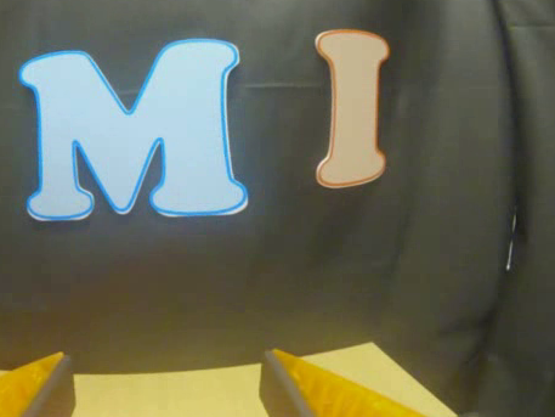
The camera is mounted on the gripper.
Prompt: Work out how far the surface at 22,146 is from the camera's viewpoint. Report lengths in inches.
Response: 21.9 inches

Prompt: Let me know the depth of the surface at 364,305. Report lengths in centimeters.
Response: 79.8 centimeters

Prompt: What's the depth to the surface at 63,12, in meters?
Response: 0.515 meters

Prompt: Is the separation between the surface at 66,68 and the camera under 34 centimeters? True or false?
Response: false

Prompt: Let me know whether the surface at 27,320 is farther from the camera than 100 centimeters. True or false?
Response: false

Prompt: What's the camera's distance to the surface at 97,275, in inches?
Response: 25.1 inches

